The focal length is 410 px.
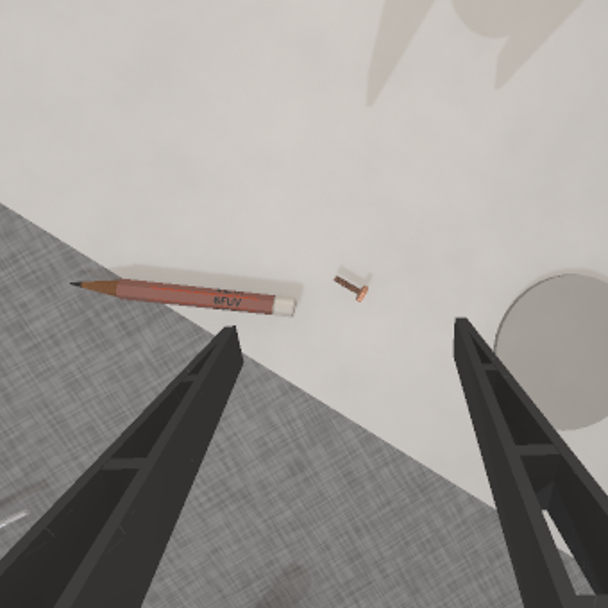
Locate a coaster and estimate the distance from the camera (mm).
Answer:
(573, 349), 221 mm

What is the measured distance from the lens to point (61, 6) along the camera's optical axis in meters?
0.218

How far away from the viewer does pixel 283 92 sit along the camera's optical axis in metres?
0.216

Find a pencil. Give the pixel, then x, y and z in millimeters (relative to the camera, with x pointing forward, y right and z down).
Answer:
[194, 295], at (223, -52, -5)

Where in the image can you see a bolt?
(353,288)

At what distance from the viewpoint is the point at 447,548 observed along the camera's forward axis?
246mm

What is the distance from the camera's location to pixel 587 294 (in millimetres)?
216

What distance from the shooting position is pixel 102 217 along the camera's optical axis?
23.0 centimetres

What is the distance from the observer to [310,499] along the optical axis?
246 mm
